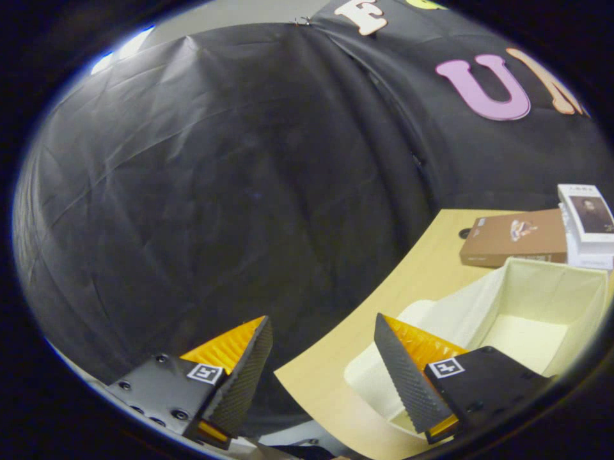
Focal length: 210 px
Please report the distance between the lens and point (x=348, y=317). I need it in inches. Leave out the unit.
20.0
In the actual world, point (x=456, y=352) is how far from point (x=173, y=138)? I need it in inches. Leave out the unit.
23.6
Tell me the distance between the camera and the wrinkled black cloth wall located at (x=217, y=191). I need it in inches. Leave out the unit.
17.4
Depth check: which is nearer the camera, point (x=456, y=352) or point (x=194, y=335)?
point (x=456, y=352)
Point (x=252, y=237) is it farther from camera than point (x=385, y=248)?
no
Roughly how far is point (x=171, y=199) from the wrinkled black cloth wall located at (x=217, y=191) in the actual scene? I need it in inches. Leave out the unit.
4.5
